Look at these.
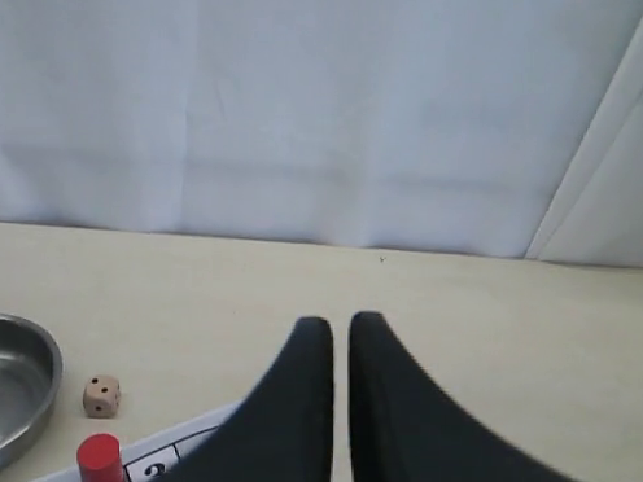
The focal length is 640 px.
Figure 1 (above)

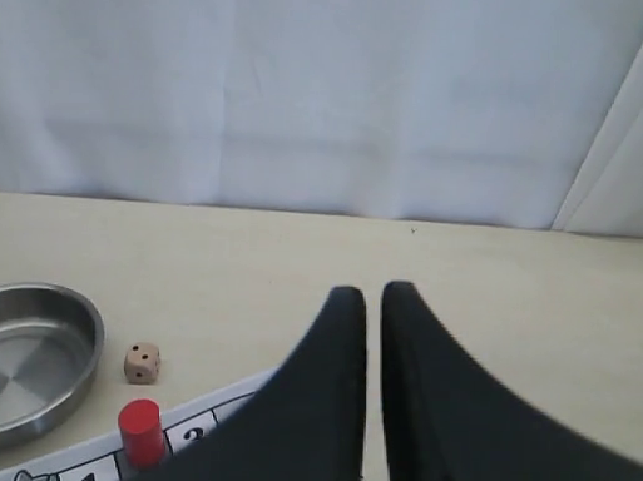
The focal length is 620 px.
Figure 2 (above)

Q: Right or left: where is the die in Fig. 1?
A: left
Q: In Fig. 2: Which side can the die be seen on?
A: left
